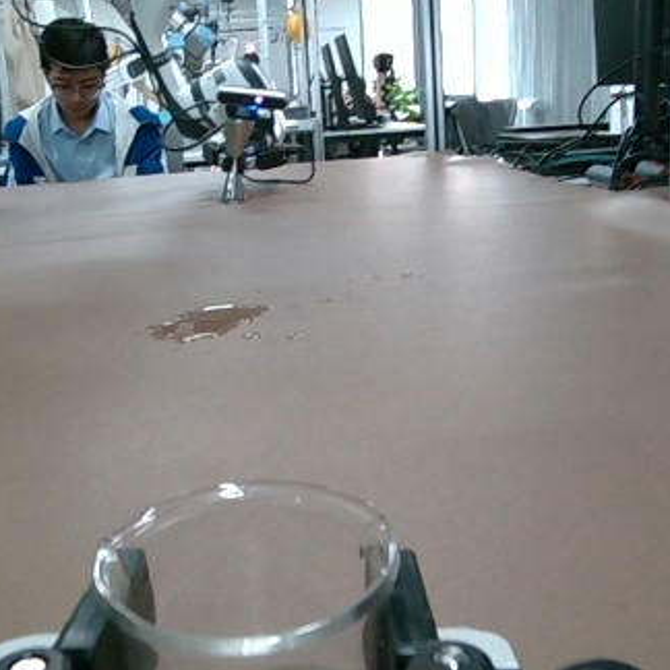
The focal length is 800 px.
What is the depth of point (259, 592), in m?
0.157
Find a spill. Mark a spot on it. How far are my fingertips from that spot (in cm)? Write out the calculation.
Where the fingertips would meet: at (262, 586), depth ≈ 16.4 cm
Spill: at (201, 323), depth ≈ 52.4 cm
Forward = object depth − fingertip depth = 52.4 − 16.4 = 36.0 cm
Right of the fingertips ≈ -6.3 cm
Down from the fingertips ≈ -4.1 cm
Straight-line distance = √(forward² + right² + down²) = √(36.0² + (-6.3)² + (-4.1)²) = 36.8 cm
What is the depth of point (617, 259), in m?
0.620
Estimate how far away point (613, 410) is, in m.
0.336
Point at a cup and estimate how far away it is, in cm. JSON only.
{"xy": [242, 592], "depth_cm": 15.7}
